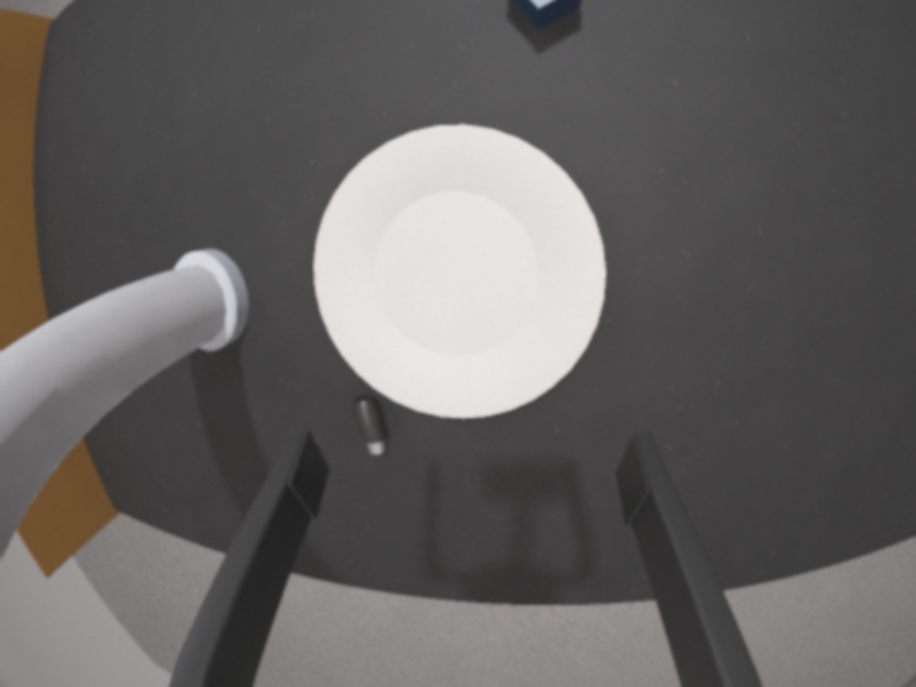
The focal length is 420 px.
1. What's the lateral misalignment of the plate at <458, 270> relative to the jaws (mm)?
18 to the left
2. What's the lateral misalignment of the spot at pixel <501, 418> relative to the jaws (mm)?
13 to the right
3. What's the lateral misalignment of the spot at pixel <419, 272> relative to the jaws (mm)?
46 to the left
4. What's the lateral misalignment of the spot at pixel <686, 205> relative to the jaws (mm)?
142 to the right
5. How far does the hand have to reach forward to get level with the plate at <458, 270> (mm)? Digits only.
179
